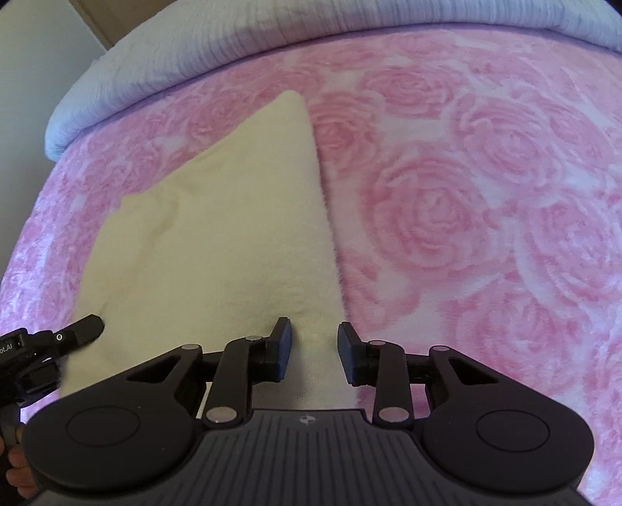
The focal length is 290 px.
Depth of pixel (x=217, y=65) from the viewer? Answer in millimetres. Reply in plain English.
Estimated at 459 mm.
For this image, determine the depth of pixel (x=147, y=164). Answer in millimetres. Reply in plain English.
Roughly 391 mm.
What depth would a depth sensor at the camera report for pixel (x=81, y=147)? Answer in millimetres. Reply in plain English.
About 576 mm from the camera.
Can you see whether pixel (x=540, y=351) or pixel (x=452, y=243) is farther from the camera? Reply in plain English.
That would be pixel (x=452, y=243).
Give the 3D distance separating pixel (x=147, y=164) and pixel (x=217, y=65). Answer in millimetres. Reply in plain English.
About 259 mm.
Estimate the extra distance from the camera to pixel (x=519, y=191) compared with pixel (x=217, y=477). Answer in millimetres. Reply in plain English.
About 164 mm.
